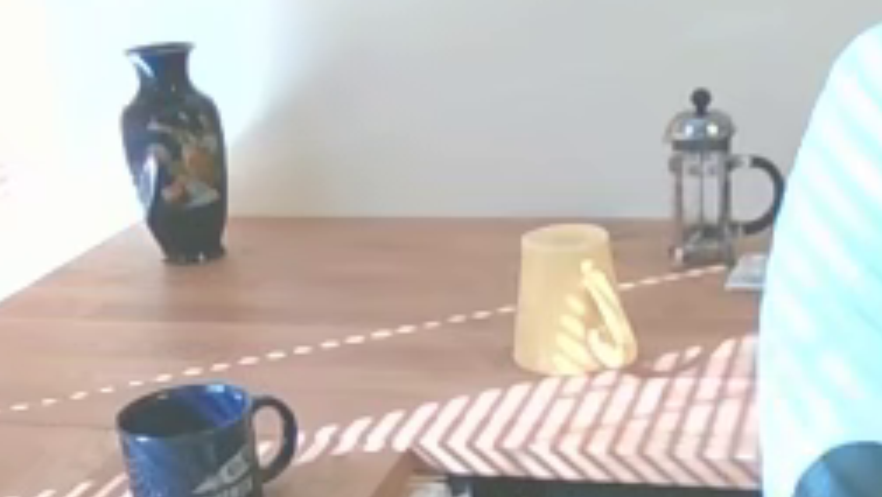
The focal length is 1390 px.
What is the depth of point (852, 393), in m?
0.576
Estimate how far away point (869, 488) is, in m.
0.563
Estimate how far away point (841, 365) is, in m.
0.578
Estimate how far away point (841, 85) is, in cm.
57.5
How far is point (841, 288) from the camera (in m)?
0.575
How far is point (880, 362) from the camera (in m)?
0.573
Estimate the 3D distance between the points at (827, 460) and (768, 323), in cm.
7.5
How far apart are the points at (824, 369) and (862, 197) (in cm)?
7.2
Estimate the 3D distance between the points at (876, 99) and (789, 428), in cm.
13.9
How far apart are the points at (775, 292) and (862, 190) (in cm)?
6.5
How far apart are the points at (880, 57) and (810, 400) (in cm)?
14.2
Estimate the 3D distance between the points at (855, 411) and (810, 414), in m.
0.019
